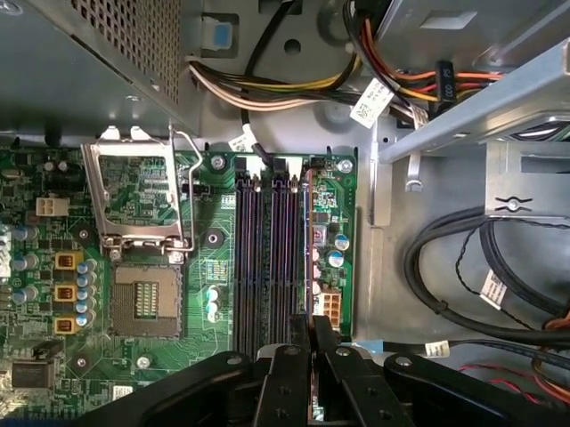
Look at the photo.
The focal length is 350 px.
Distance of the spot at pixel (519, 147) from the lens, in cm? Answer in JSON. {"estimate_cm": 15.7}
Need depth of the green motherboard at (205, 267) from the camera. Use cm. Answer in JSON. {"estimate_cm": 20.2}
